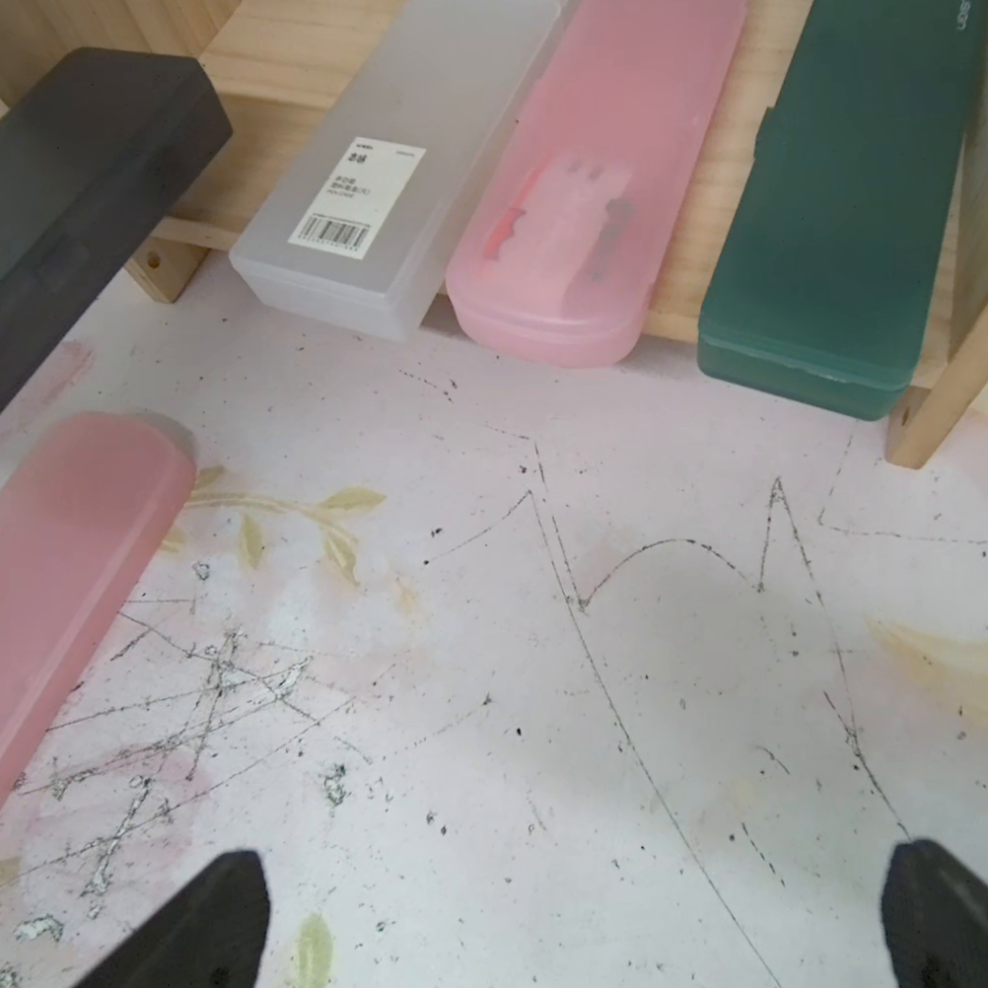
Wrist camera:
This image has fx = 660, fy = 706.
For the TCP to reach the pink case at 595,169, what translation is needed in the TCP frame? Don't use digits.
Answer:
one centimetre to the right / eight centimetres up / twenty-two centimetres forward
Give the along-axis distance from the fingertip plane to the dark green case at 839,191. Don't use digits.
Answer:
nineteen centimetres
Does the hand have to go higher or lower in its camera image to point at the dark green case at 839,191?
Answer:
up
What lateral correction lines the TCP up with the dark green case at 839,191? Don't use digits.
Answer:
nine centimetres to the right
